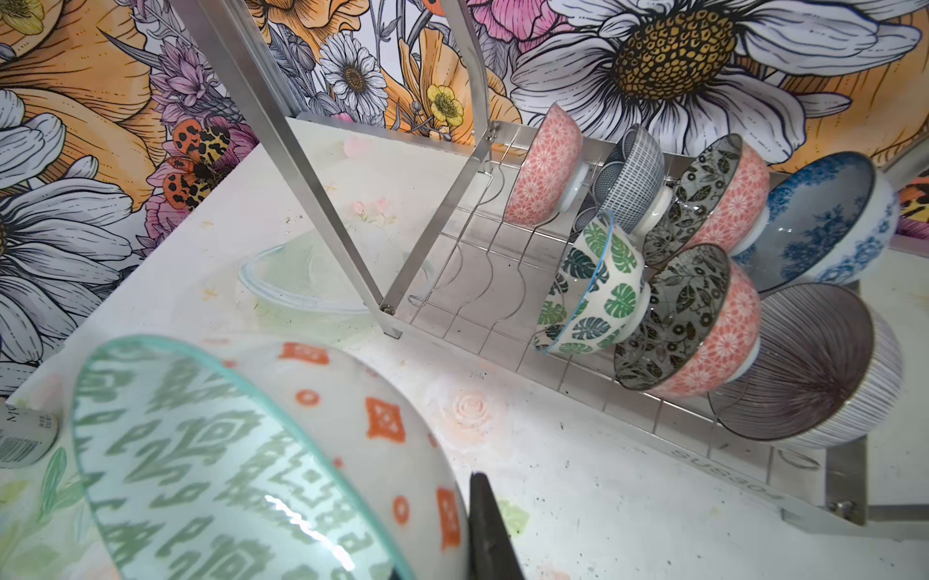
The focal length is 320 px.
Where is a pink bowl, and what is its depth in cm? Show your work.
Location: (553, 158)
Opposite edges: (525, 160), (569, 180)
Size in pixels = sqrt((569 - 525)^2 + (180 - 160)^2) = 48 px
Real size: about 4.6 cm
Depth = focal length * real size / size in pixels = 320 * 4.6 / 48 = 30.7 cm
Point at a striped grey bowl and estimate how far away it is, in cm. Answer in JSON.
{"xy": [817, 389], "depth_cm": 23.6}
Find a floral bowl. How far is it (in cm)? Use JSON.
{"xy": [833, 210], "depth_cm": 28.1}
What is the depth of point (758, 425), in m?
0.227
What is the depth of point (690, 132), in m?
0.377
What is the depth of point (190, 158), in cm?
54.3
